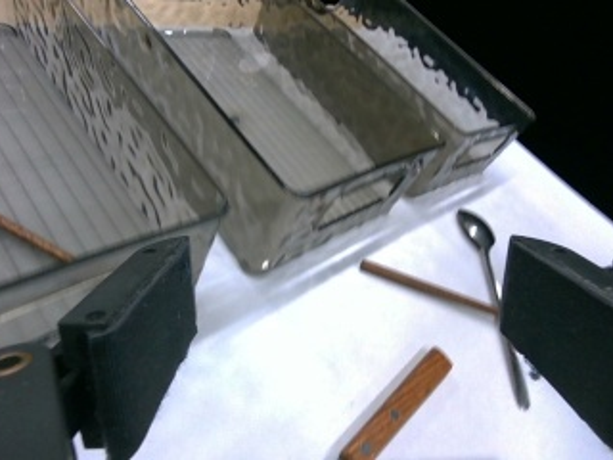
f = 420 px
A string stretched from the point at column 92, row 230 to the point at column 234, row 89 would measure 19.3 centimeters.
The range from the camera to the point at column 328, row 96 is 36.5 centimeters.
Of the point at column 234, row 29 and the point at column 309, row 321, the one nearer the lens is the point at column 309, row 321.
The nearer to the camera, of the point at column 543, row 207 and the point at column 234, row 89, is the point at column 234, row 89.
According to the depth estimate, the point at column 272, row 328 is 23.7 centimeters from the camera.
